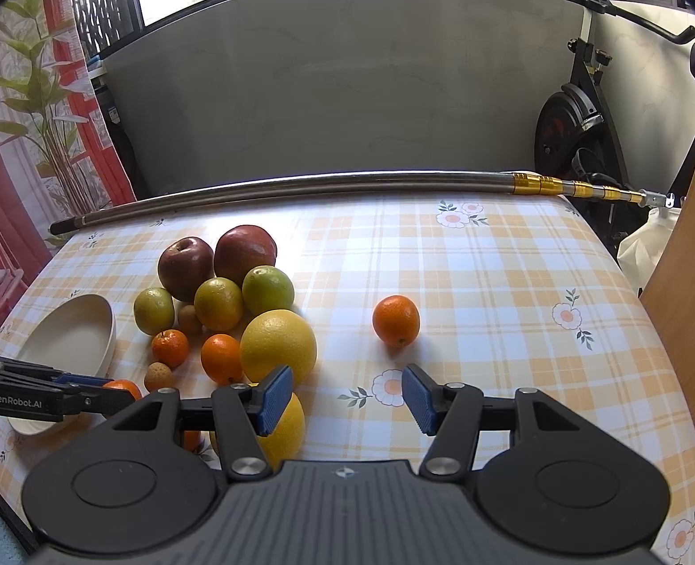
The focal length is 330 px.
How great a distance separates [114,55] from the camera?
105.6 centimetres

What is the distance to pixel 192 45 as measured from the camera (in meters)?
1.07

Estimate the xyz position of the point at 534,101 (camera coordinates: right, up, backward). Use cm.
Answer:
(77.4, 75.6, -106.7)

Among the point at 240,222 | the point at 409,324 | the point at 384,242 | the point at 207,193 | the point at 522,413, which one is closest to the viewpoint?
the point at 522,413

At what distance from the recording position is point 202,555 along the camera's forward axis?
0.03 meters

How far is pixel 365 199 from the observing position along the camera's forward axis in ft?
1.40

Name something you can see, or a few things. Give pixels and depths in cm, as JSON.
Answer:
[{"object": "lone orange", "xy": [396, 320], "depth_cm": 23.8}]

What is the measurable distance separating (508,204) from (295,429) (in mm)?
363

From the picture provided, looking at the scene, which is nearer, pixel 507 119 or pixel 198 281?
pixel 198 281

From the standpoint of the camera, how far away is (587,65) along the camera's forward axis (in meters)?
0.63

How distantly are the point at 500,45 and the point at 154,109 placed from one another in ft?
5.25

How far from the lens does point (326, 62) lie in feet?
3.68

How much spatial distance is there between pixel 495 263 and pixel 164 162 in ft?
5.71

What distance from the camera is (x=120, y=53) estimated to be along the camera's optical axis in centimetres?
105.7

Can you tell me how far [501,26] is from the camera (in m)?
0.90

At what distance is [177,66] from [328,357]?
158.3 cm

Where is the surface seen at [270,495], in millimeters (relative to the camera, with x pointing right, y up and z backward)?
(-13, -36, -47)

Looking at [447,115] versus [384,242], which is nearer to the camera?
[384,242]
